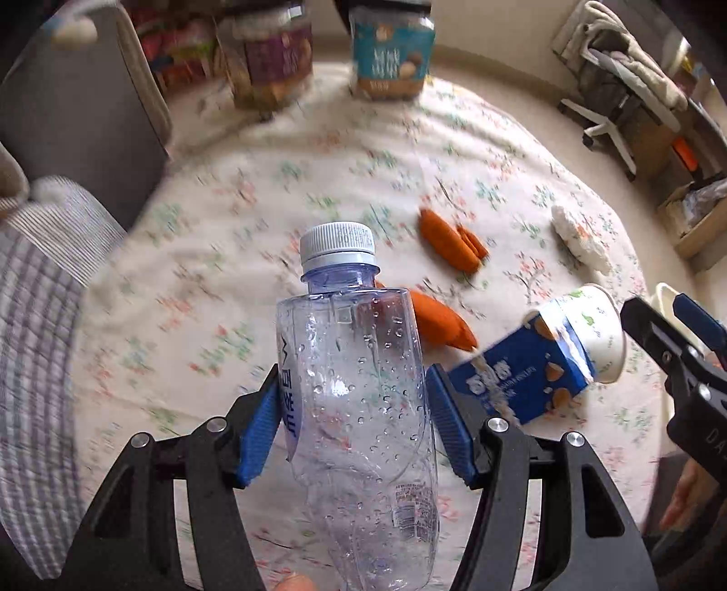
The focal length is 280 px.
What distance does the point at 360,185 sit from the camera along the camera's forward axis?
0.798 ft

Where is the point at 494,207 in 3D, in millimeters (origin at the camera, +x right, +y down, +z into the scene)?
(137, -94, 246)

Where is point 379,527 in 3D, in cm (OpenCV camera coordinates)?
(0.8, 8.2, 7.7)

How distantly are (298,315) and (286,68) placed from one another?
0.320m

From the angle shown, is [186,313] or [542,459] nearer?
[542,459]

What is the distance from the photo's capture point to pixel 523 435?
2.62 inches

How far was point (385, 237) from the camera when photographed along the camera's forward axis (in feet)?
0.734

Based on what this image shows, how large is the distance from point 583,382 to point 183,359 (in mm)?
269

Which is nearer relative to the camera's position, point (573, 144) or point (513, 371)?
point (513, 371)

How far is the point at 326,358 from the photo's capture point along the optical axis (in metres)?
0.091

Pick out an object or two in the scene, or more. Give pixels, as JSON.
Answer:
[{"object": "clear plastic bottle", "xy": [355, 363]}]

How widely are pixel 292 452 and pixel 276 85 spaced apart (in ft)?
1.187

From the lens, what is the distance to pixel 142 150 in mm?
244

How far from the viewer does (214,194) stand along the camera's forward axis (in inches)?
9.27

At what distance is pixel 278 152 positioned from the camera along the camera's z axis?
259 mm

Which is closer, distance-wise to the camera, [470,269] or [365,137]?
[470,269]

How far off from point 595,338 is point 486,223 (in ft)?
0.471

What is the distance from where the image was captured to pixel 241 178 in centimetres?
24.5
